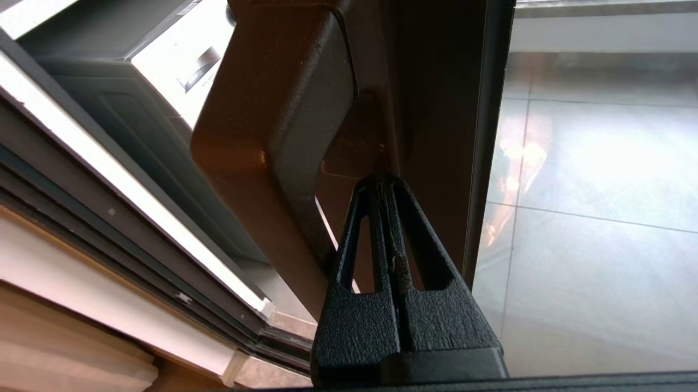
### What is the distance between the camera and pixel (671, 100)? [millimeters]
1182

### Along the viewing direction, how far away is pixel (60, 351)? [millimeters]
793

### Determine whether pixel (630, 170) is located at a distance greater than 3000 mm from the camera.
No.

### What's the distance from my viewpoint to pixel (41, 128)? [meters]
0.50

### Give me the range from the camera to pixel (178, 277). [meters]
0.76

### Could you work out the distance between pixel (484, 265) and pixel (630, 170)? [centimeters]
57

